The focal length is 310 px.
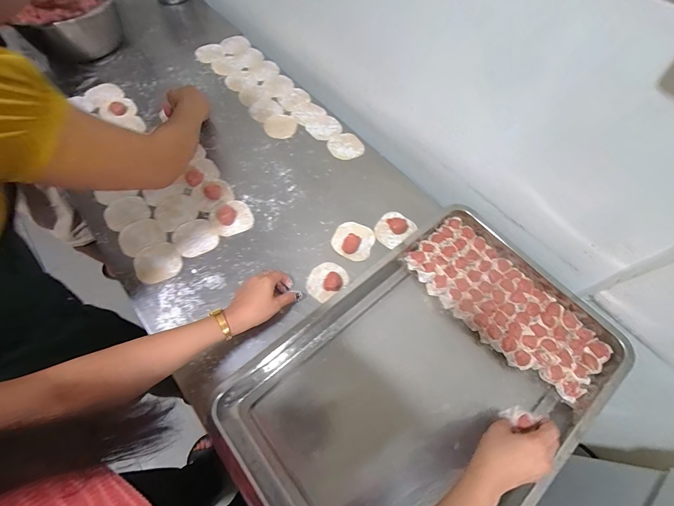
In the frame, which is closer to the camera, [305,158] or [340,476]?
[340,476]

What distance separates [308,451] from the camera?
460 mm

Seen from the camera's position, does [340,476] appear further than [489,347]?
No

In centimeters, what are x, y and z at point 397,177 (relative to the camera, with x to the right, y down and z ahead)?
(13.5, -16.9, 69.0)

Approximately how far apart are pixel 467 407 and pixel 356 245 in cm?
33.3

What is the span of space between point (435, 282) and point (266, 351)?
1.046 feet

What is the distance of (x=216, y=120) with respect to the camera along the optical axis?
0.755 m

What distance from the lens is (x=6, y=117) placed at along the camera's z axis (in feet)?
0.943

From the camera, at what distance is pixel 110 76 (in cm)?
85.1

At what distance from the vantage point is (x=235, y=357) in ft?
1.702

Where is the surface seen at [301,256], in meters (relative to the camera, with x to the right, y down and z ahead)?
(-0.070, 0.008, 0.606)

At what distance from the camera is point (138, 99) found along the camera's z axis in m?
0.809

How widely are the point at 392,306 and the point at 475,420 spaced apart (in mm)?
219

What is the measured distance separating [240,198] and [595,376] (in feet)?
2.362

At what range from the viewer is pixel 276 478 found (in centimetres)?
43.4

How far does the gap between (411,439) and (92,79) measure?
1.165 metres

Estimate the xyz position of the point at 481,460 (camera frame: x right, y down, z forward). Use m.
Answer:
(0.180, 0.257, 0.383)

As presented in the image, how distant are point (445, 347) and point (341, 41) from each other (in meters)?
1.071

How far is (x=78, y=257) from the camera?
142.3cm

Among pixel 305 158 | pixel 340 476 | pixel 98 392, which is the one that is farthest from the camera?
pixel 305 158

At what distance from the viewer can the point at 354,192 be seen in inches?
26.55

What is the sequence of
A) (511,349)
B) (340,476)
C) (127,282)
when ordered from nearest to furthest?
(340,476), (511,349), (127,282)

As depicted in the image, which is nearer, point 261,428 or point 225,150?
point 261,428
